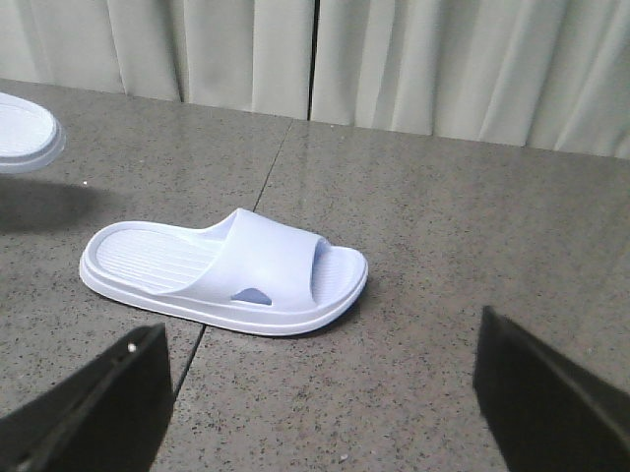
### Is pixel [484, 445] farther from the camera than pixel [324, 62], or is it the other way around?
Pixel [324, 62].

### I need to know which is nearer the camera, pixel [16, 345] or pixel [420, 57].
Pixel [16, 345].

### Looking at this photo, would you say pixel [484, 159] is nearer to the camera than pixel [305, 376]? Write 1 for yes and 0 for no.
0

### Say how far pixel [484, 159] is from pixel [509, 190]. Report lengths in meters. Roughly is fine.
0.08 metres.

### depth from camera for pixel [509, 190]
Report lengths in meters. Roughly is fine.
0.62 metres.

